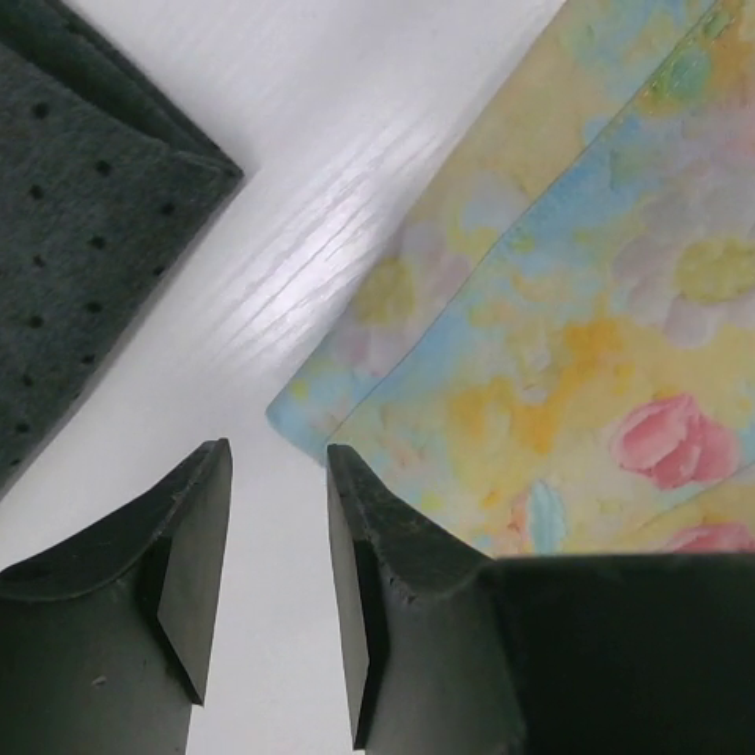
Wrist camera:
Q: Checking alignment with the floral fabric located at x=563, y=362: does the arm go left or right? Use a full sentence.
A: To bring the tool in line with the floral fabric, nudge it right.
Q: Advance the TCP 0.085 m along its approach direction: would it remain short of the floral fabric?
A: no
